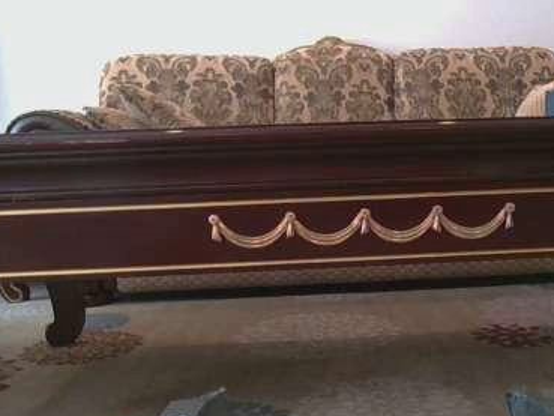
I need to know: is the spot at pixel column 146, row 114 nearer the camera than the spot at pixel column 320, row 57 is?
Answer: yes
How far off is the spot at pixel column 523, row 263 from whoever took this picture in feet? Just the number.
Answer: 6.4
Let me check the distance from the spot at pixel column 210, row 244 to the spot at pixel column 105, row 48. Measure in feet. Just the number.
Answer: 7.5
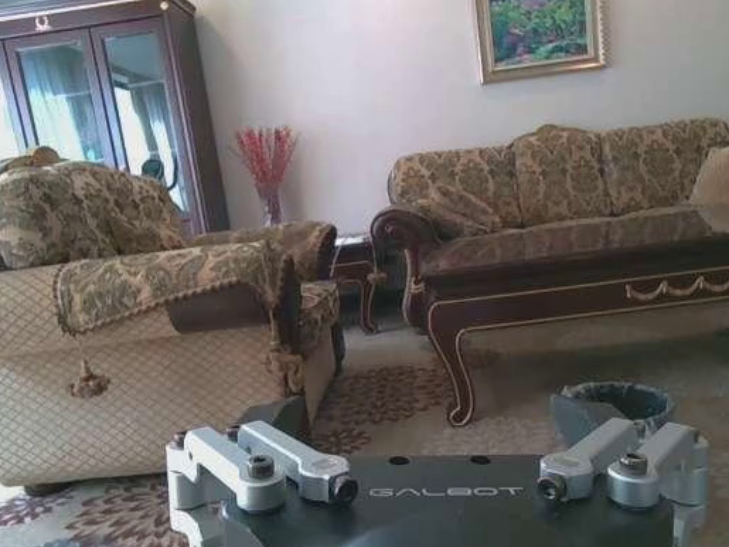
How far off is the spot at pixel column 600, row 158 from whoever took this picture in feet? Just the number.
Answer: 10.7
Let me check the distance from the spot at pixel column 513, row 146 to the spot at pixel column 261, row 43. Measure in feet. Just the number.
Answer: 5.7
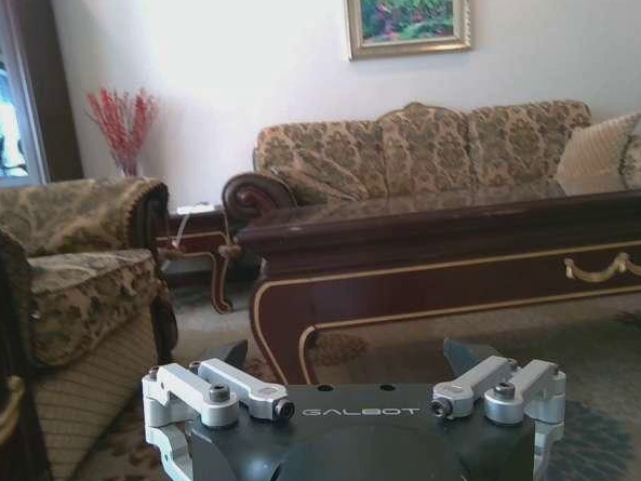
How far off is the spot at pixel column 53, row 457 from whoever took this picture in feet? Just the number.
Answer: 2.6
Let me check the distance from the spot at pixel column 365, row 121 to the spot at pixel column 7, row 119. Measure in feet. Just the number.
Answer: 6.5
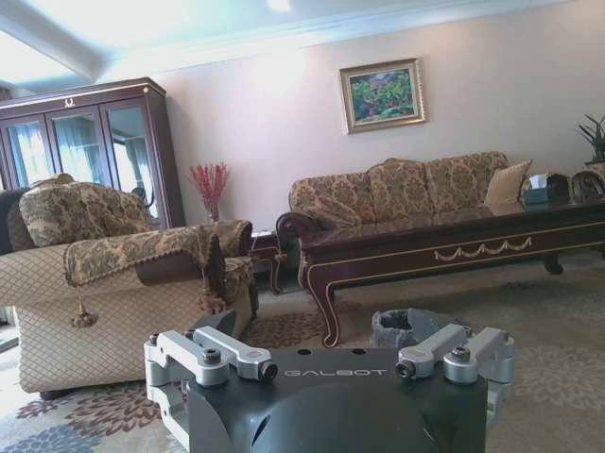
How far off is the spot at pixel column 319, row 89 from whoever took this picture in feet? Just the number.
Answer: 12.1
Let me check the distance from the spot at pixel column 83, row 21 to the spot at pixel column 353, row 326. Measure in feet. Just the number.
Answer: 10.8
